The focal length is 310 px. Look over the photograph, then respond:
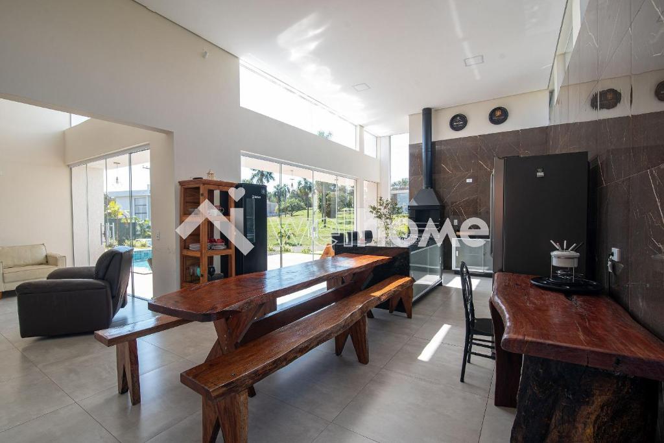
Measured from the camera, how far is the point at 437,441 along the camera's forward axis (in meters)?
1.71

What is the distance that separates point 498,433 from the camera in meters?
1.77

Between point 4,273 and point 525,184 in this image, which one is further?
point 4,273

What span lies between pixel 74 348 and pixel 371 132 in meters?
8.30

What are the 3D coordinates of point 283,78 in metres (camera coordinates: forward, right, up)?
(5.78, -0.89, 2.63)

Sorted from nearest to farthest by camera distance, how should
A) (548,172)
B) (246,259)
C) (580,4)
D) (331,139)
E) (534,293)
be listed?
(534,293) → (548,172) → (580,4) → (246,259) → (331,139)

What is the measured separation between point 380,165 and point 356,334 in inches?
303

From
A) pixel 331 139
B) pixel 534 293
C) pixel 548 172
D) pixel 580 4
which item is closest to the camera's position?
pixel 534 293

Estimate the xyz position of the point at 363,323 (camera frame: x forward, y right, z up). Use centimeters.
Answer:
(260, 26, -85)

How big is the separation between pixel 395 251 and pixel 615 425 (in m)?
2.87

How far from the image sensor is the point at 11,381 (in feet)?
7.76

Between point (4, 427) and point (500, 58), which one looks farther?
point (500, 58)

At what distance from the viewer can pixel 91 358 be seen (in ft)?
9.04

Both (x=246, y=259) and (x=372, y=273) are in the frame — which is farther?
(x=246, y=259)

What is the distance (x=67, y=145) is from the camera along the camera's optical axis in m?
6.03

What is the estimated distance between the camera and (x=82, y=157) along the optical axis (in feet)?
18.2

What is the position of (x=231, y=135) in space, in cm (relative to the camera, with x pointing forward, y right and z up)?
(485, -155, 133)

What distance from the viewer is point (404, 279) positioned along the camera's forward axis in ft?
12.2

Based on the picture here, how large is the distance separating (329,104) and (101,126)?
4.37 m

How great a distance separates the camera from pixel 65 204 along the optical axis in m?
6.06

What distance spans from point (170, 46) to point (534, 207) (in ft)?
14.8

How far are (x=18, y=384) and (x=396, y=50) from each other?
5.65 m

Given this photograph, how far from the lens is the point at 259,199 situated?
15.6 ft
